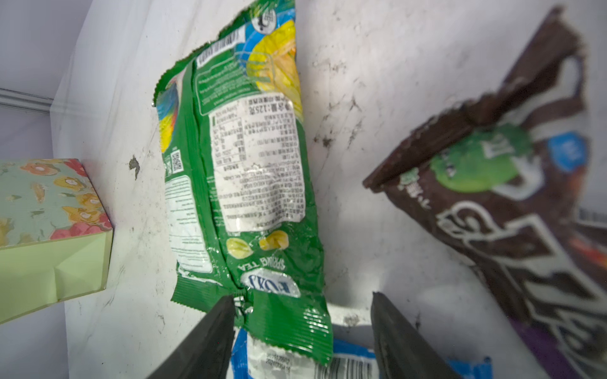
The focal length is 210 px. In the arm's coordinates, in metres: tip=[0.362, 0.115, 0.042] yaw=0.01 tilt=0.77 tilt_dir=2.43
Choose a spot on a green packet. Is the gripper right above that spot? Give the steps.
Green packet: at (247, 248)
Going straight down, the gripper lands at: (303, 299)
Error right in the picture: about -0.029 m
Error up in the picture: about 0.019 m
Picture right, in the arm's axes = (cos(yaw), sin(yaw)) = (cos(0.01), sin(0.01)) = (1.000, 0.010)
Picture up, in the arm's axes = (-sin(yaw), cos(yaw)) = (-0.010, 1.000)
Move = error right * picture right + error up * picture up = -0.029 * (1.000, 0.010) + 0.019 * (-0.010, 1.000) = (-0.029, 0.019) m
Target = tip + move = (0.362, 0.115) + (-0.029, 0.019) = (0.333, 0.134) m
Distance to move = sqrt((-0.029)^2 + 0.019^2) = 0.035 m
Lined up (within 0.02 m)? 0.035 >= 0.02, so no
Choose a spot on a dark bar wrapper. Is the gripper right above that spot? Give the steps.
Dark bar wrapper: at (485, 172)
Going straight down, the gripper lands at: (303, 299)
Error right in the picture: about 0.064 m
Error up in the picture: about 0.052 m
Picture right, in the arm's axes = (cos(yaw), sin(yaw)) = (cos(0.01), sin(0.01)) = (1.000, 0.010)
Picture up, in the arm's axes = (-sin(yaw), cos(yaw)) = (-0.010, 1.000)
Move = error right * picture right + error up * picture up = 0.064 * (1.000, 0.010) + 0.052 * (-0.010, 1.000) = (0.063, 0.053) m
Target = tip + move = (0.362, 0.115) + (0.063, 0.053) = (0.425, 0.168) m
Distance to move = sqrt(0.063^2 + 0.053^2) = 0.082 m
Lined up (within 0.02 m)? 0.082 >= 0.02, so no
